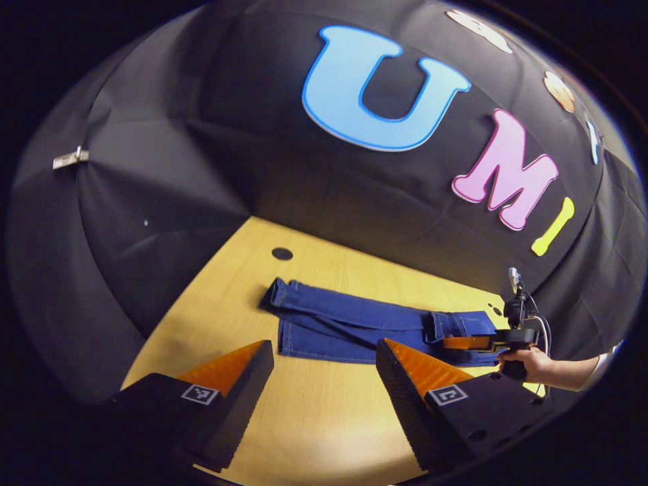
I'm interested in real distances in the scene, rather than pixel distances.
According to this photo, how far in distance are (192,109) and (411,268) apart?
2.620ft

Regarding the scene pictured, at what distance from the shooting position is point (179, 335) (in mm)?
260

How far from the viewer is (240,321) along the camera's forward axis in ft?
1.083

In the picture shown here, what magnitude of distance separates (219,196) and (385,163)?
0.413 metres

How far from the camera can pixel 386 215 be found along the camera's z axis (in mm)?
524

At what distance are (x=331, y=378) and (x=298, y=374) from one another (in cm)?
5.6

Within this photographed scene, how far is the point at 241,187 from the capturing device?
0.495 m

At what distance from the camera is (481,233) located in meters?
0.522

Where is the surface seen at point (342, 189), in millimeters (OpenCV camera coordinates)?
(43, -141, 483)

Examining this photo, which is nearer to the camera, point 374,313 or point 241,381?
point 241,381

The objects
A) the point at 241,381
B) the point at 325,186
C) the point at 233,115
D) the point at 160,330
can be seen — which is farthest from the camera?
the point at 325,186

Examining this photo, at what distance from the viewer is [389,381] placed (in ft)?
0.328

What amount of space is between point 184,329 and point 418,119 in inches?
23.87

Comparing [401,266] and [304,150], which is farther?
[401,266]

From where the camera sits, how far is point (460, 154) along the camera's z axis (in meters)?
0.377

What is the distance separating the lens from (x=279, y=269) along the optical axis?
1.554 feet

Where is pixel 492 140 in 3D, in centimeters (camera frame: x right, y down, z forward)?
(38.9, -27.4, 33.2)
